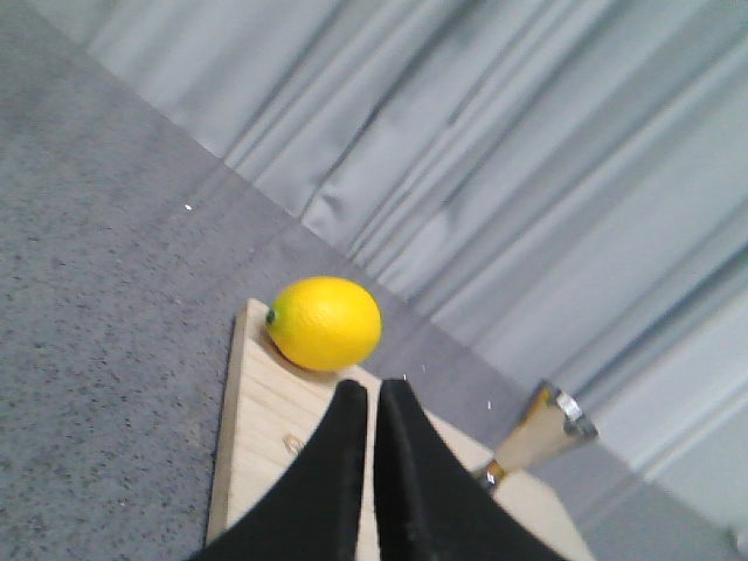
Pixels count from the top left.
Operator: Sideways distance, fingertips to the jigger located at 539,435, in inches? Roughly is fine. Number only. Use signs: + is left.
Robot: -4
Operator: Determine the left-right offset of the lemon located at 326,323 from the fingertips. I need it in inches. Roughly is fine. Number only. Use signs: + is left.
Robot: 1
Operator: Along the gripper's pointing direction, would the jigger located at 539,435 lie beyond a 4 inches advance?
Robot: Yes
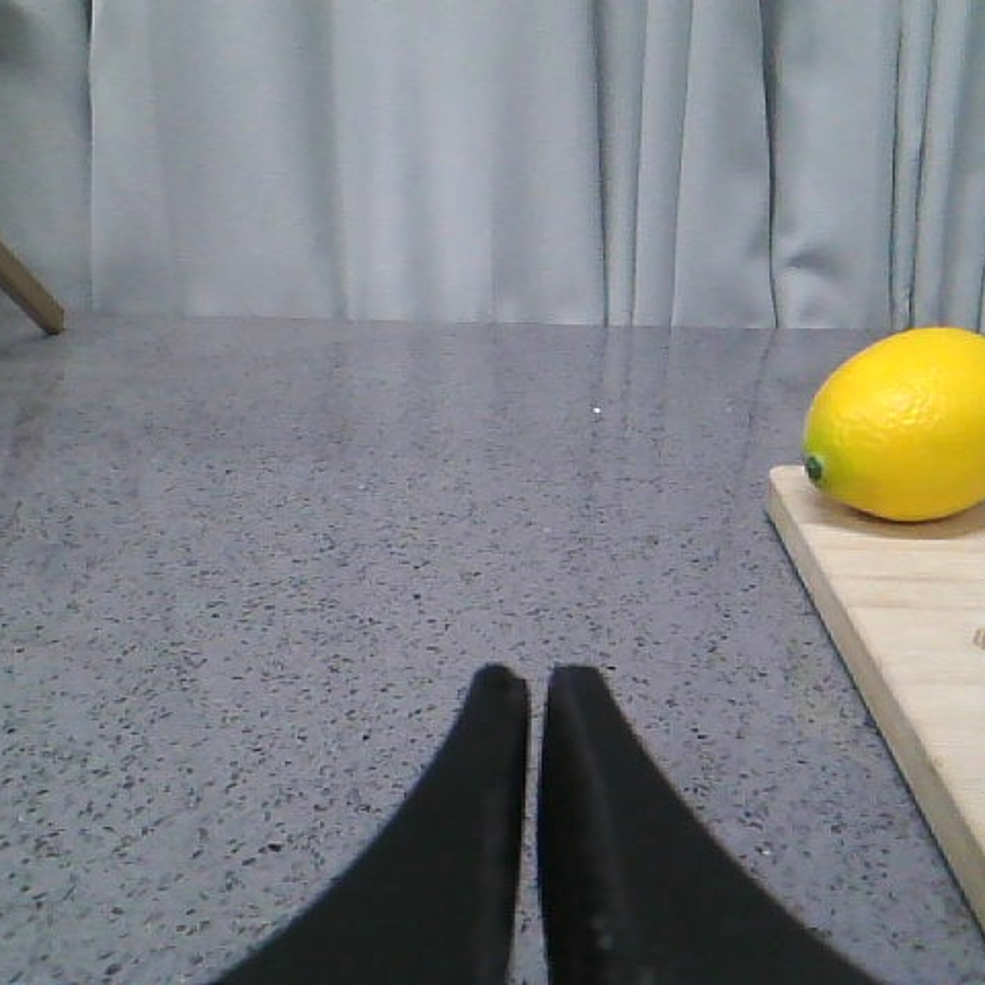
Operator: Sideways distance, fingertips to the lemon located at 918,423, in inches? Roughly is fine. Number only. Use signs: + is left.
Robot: -5
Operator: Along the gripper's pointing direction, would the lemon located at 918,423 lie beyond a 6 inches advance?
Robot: Yes
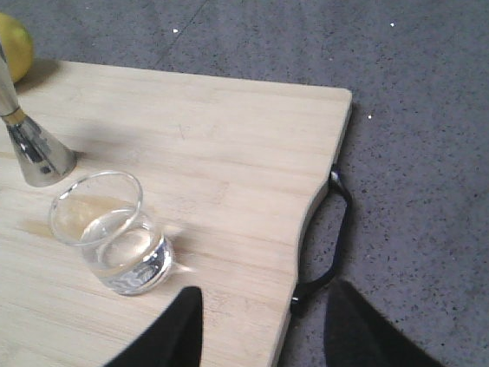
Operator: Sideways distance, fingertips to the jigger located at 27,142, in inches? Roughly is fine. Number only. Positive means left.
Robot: 6
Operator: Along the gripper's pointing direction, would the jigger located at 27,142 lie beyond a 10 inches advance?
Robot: No
